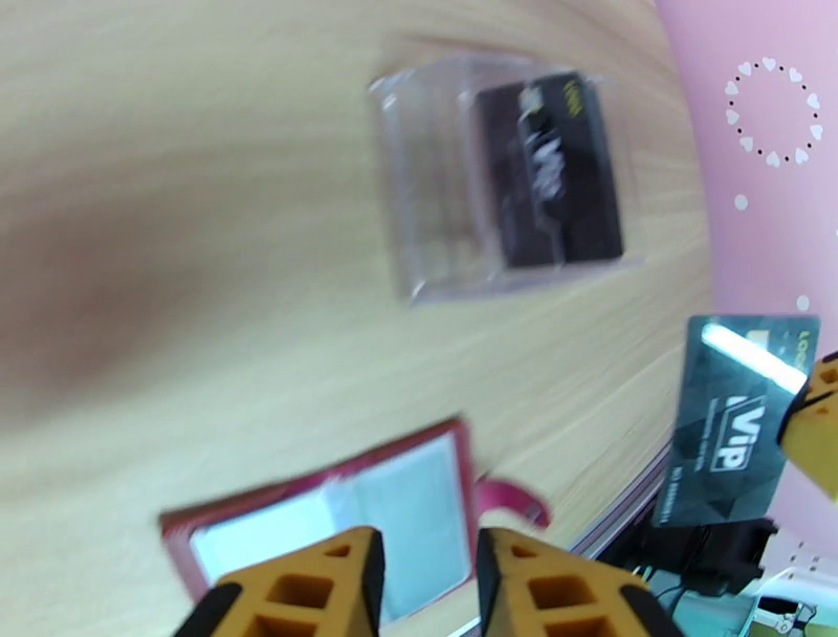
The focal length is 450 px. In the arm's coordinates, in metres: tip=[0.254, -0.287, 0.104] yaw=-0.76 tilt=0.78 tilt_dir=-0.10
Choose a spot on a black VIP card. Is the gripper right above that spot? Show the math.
Black VIP card: pixel (749, 366)
Where the gripper would land: (277, 441)
Error right in the picture ≈ 0.091 m
Error up in the picture ≈ 0.037 m
Picture right, in the arm's axes = (cos(yaw), sin(yaw)) = (cos(-0.76), sin(-0.76)) = (0.725, -0.689)
Picture up, in the arm's axes = (-sin(yaw), cos(yaw)) = (0.689, 0.725)
Move = error right × picture right + error up × picture up = 0.091 × (0.725, -0.689) + 0.037 × (0.689, 0.725) = (0.091, -0.036) m
Target = tip + move = (0.254, -0.287) + (0.091, -0.036) = (0.345, -0.323) m
Distance to move = √(0.091² + (-0.036)²) = 0.098 m
Lined up (within 0.02 m)? 0.098 ≥ 0.02, so no
